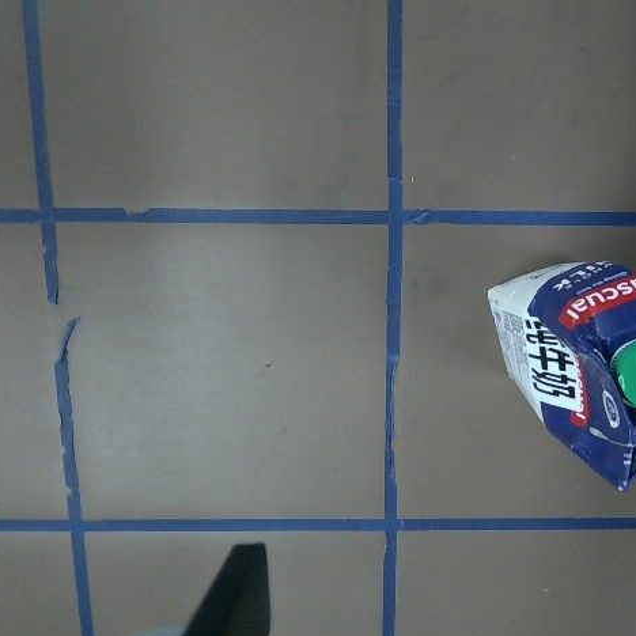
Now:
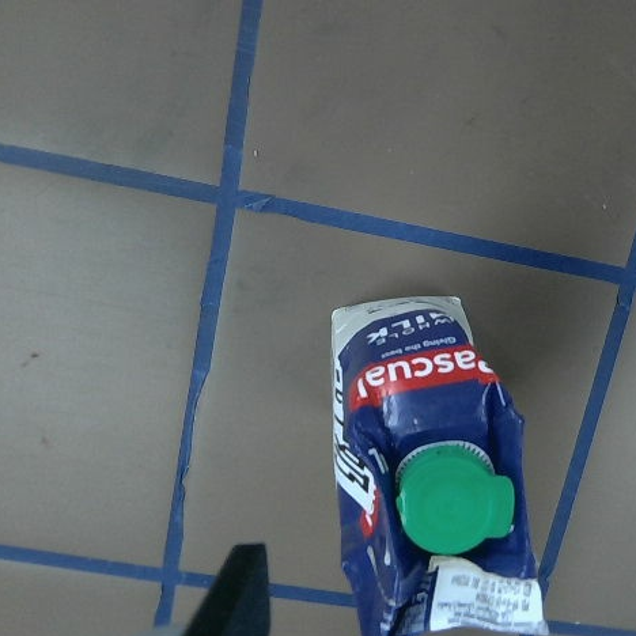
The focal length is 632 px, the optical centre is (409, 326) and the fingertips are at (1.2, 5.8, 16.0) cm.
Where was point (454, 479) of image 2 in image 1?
out of view
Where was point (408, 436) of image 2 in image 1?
[614, 338]
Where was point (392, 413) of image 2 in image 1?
[598, 326]
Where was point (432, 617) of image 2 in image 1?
out of view
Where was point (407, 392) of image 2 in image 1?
[605, 311]
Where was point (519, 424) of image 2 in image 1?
out of view
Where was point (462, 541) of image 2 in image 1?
out of view
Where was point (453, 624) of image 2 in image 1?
out of view
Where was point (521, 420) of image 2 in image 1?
out of view
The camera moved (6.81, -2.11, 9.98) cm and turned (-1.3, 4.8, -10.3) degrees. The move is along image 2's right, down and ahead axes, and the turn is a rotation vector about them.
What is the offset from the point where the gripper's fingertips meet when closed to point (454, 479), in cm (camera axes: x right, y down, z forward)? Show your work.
Match in image 1: out of view, so can't triangulate
Estimated depth ≈ 18.9 cm
Right of the camera = (x - centre x) · depth / focal length = (454 - 409) · 18.9 / 632 = 1.3 cm
Down from the camera = (y - centre y) · depth / focal length = (479 - 326) · 18.9 / 632 = 4.6 cm
From the fingertips = (right, down, depth) - fingertips = (1.3, 4.6, 18.9) - (1.2, 5.8, 16.0) = (0.1, -1.2, 2.9) cm
Would closing now pinch that exact spot? no
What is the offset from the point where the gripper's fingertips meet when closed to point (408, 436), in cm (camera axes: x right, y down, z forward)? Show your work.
Match in image 1: (614, 338)
Lens distortion: small
Without the rotation = (614, 338) rotated by (1.3, -4.8, 10.3) degrees = (553, 355)
Parallax in x = 553 - 408 = 145 px
Pixels from centre = 553 - 409 = 144 px
Depth = (focal length · move right - pixels from centre · move ahead) / parallax = (632 · 6.81 - 144 · 9.98) / 145 = (4303.92 - 1437.12) / 145 = 2866.8 / 145 = 19.8 cm
Right of the camera = (x - centre x) · depth / focal length = (408 - 409) · 19.8 / 632 = 0.0 cm
Down from the camera = (y - centre y) · depth / focal length = (436 - 326) · 19.8 / 632 = 3.4 cm
From the fingertips = (right, down, depth) - fingertips = (0.0, 3.4, 19.8) - (1.2, 5.8, 16.0) = (-1.2, -2.4, 3.8) cm
Would closing now pinch that exact spot? no
